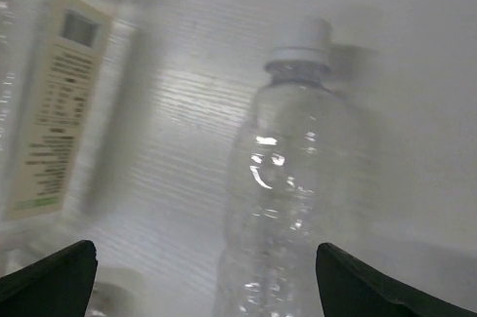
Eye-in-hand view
Prompt: Find the bottle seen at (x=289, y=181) in the image. Is the label to the right or left of it?
Response: Left

Prompt: In screen terms, is the label up or down from the bottle?
Response: Up

Prompt: With a forward move of 23 cm, do the fingertips end up beyond where they'd be level with the label? (yes/no)
Response: Yes

